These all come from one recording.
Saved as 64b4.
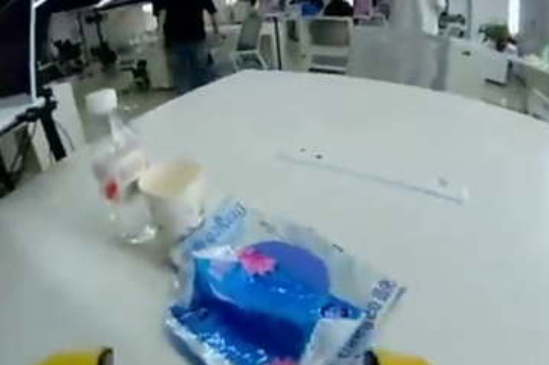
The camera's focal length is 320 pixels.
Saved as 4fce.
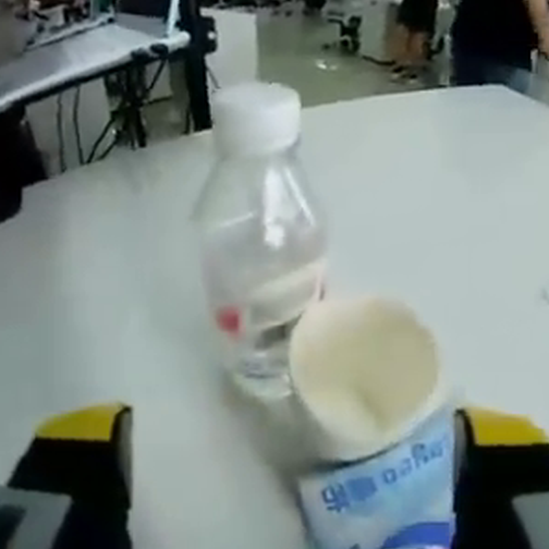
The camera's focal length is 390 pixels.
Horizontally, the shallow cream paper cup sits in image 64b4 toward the left.
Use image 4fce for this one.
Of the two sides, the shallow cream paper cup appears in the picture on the right.
